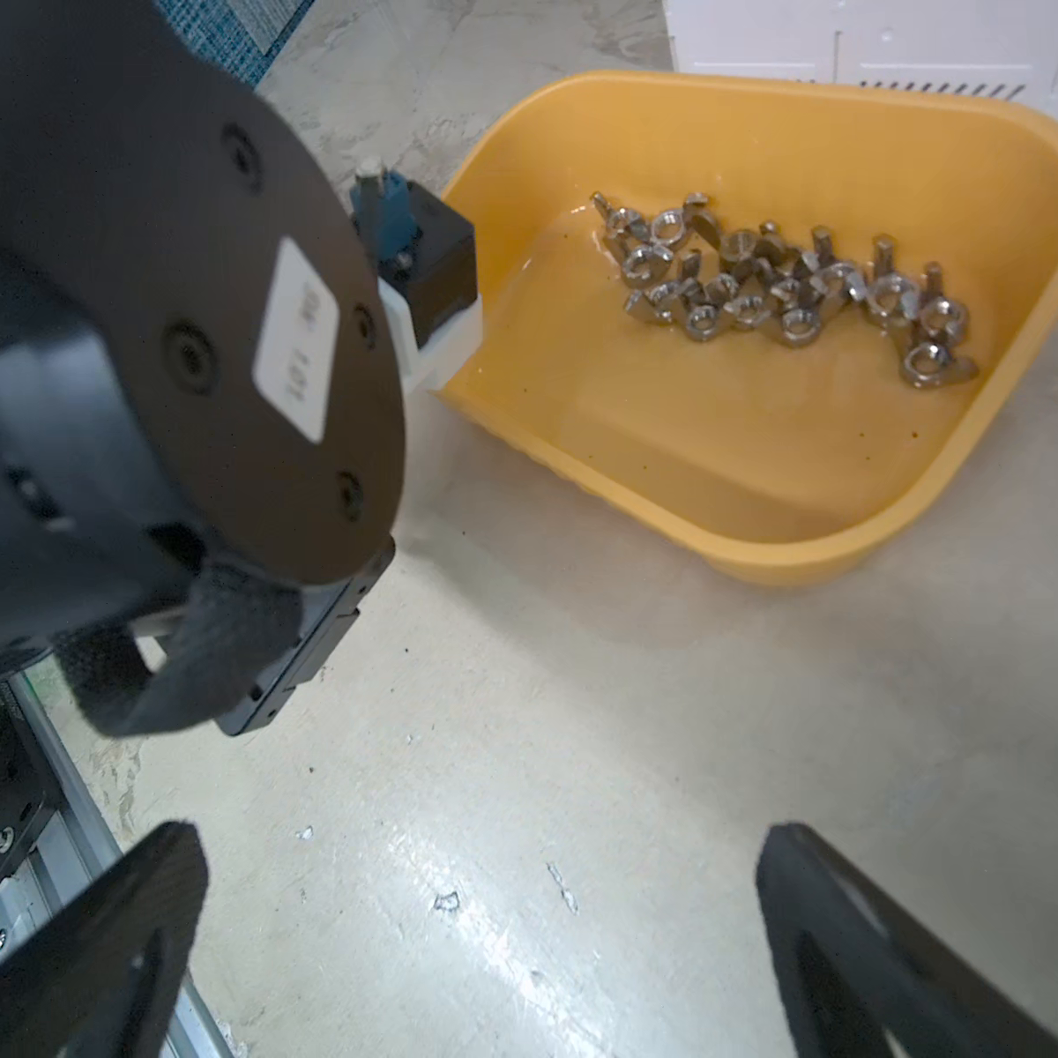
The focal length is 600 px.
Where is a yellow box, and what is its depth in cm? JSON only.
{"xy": [775, 453], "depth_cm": 24.7}
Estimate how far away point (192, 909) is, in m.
0.095
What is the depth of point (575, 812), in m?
0.233
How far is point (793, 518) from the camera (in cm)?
23.4
